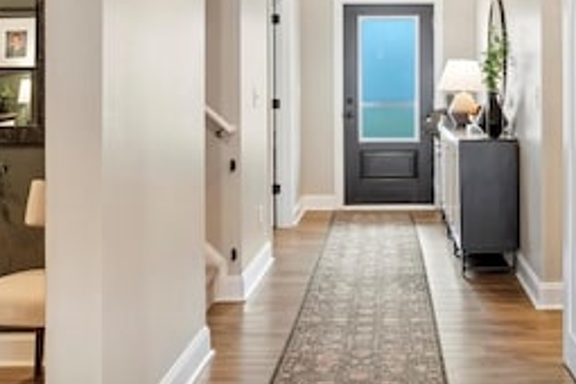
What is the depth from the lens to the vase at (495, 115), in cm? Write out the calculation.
Edge pixels: (496, 92), (492, 138)
Physical size across the view ~ 30.2 cm
Size in the image = sqrt((496 - 492)**2 + (138 - 92)**2) = 46 px
Focal length ~ 840 px
Depth = focal length * physical size / size in the image = 840 * 30.2 / 46 = 551.5 cm
